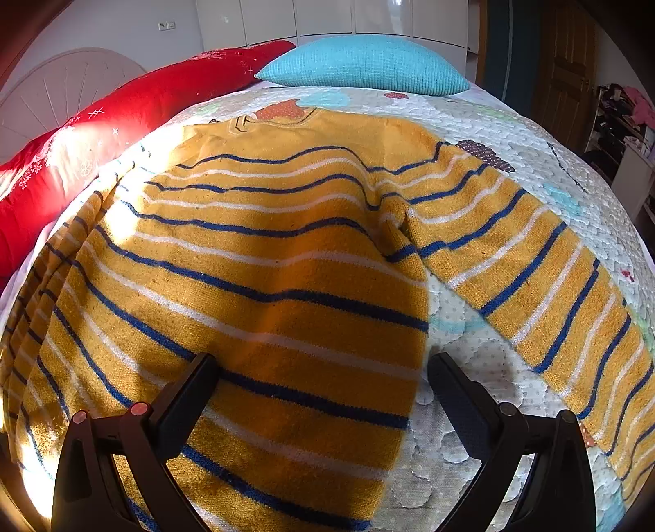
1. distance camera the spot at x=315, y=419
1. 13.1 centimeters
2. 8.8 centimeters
2. 8.8 centimeters
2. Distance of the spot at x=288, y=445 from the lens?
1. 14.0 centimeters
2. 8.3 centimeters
2. 8.3 centimeters
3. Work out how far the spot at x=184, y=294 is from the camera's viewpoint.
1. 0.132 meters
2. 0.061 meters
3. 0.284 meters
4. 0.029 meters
1. 0.132 meters
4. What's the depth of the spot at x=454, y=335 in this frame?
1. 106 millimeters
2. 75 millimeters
1. 106 millimeters
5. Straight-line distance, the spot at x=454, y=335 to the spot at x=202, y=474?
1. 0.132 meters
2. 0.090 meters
1. 0.132 meters
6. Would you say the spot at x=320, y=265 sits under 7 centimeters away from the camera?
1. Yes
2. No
2. No
